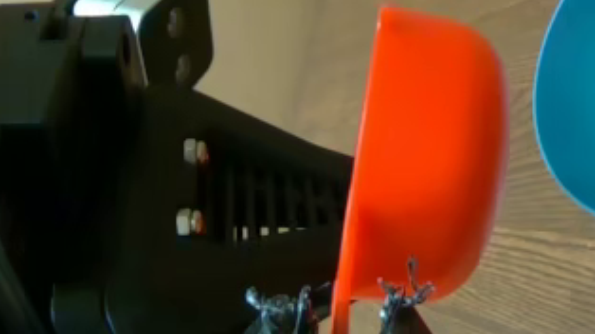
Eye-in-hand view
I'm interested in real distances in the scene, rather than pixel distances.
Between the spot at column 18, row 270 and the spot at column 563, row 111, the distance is twelve inches.
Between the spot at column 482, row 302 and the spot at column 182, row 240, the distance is sixteen inches.
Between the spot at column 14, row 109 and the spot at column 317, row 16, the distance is thirty-six inches.
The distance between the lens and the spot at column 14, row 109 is four inches.
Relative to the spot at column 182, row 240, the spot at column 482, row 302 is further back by fourteen inches.
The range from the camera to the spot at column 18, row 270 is four inches.
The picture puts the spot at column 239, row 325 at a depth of five inches.
